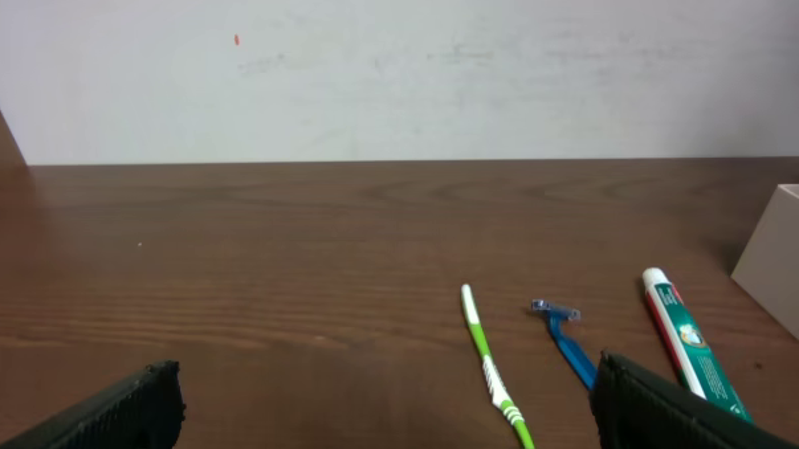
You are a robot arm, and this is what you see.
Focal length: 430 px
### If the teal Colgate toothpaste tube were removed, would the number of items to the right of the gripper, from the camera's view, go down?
yes

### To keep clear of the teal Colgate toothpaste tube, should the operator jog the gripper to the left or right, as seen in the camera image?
left

